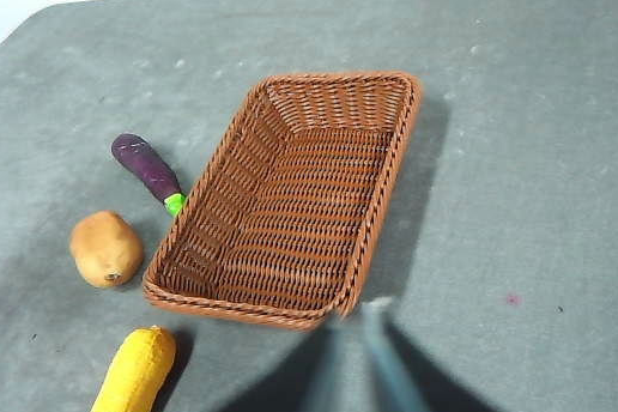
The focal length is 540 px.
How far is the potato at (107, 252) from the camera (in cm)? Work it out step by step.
Actual span ≈ 7.5 cm
Opposite edges: (91, 214), (121, 282)
Apparent span = √((121 − 91)² + (282 − 214)²) = 74 px
Depth = focal length × actual span / apparent span = 540 × 7.5 / 74 = 54.7 cm
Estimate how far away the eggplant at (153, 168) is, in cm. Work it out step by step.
Actual span ≈ 3.2 cm
Opposite edges: (141, 181), (162, 160)
Apparent span = √((162 − 141)² + (181 − 160)²) = 30 px
Depth = focal length × actual span / apparent span = 540 × 3.2 / 30 = 57.6 cm
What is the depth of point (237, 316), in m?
0.416
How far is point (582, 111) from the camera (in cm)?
53.7
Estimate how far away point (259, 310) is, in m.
0.408
